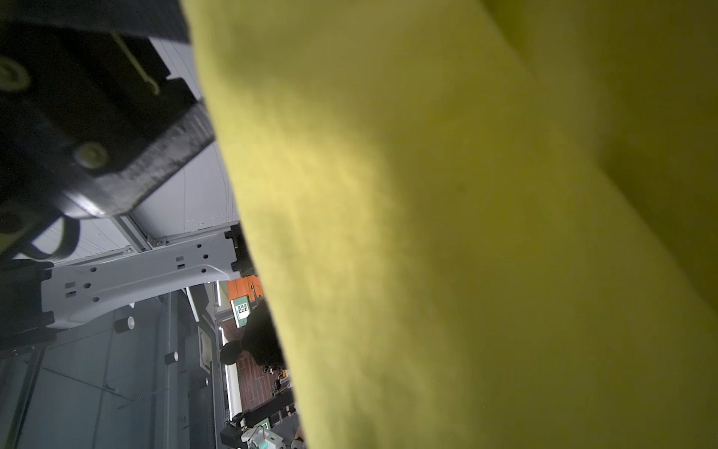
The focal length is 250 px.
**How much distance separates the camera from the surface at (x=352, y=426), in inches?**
1.9 in.

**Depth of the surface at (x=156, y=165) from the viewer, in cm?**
7.8 cm.

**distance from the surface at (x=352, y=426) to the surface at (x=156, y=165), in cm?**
8.7 cm.

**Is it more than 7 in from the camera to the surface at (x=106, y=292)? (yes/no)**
Yes.

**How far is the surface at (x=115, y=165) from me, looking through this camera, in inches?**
2.8 in.

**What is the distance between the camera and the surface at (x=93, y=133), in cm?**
6.3 cm.

